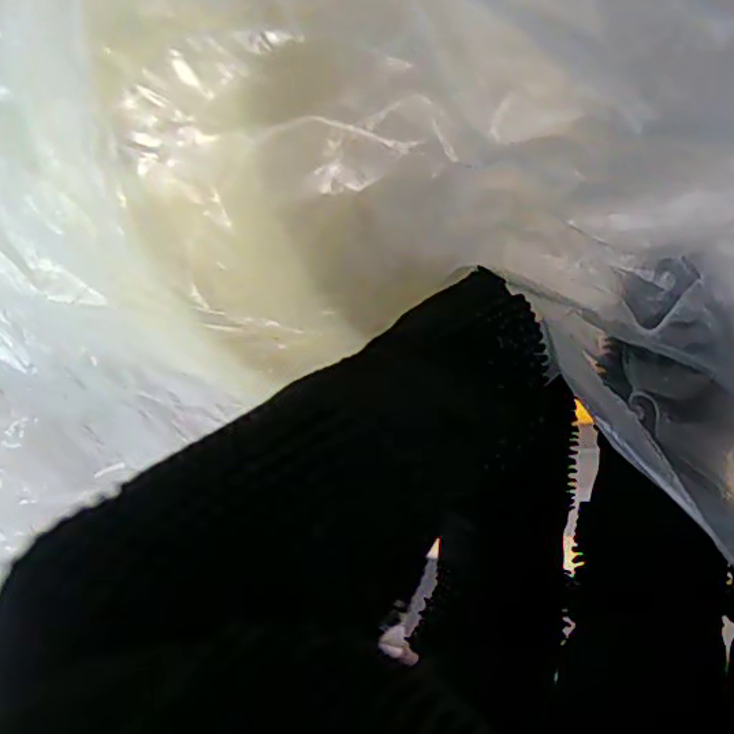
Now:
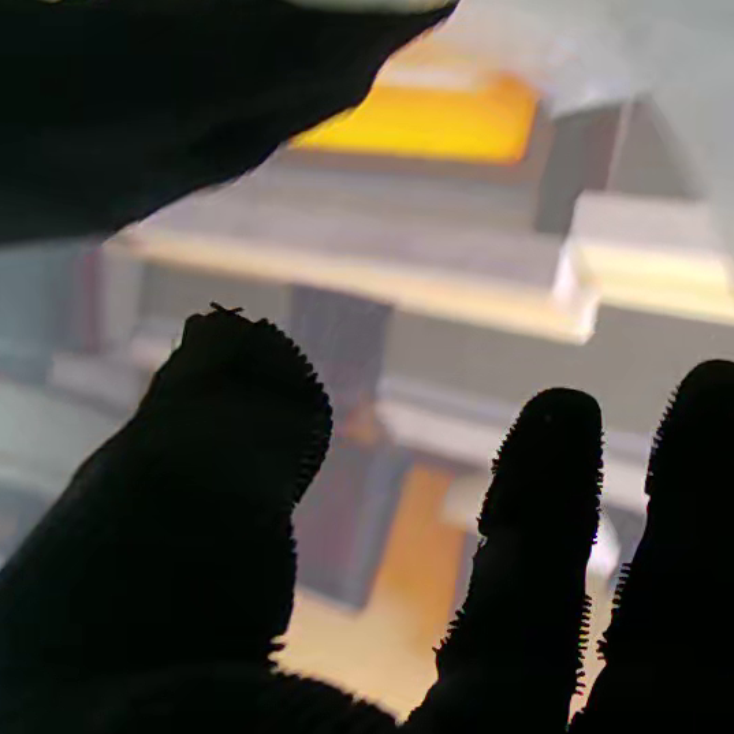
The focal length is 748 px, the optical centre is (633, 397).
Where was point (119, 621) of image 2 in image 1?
on the gripper
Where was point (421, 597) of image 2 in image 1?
out of view
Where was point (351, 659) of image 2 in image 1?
out of view
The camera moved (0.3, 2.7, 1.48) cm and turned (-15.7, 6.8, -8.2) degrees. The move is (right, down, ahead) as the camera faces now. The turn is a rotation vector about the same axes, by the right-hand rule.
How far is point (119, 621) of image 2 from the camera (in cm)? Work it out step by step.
In image 1: it moves with the camera, so can't triangulate
Estimated depth ≈ 5.6 cm
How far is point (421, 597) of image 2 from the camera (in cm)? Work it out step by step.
In image 1: out of view, so can't triangulate
Estimated depth ≈ 58.3 cm
